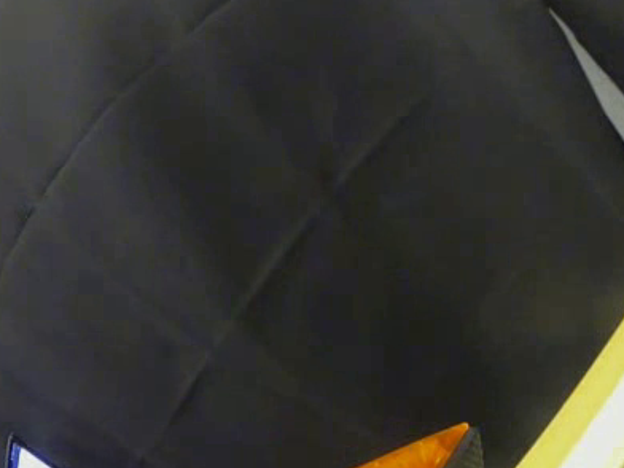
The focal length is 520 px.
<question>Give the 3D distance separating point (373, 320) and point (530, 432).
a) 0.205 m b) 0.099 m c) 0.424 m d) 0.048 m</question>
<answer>c</answer>
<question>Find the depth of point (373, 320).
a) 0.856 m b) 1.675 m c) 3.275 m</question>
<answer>a</answer>
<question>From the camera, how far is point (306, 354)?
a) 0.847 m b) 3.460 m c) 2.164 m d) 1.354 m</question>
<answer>a</answer>
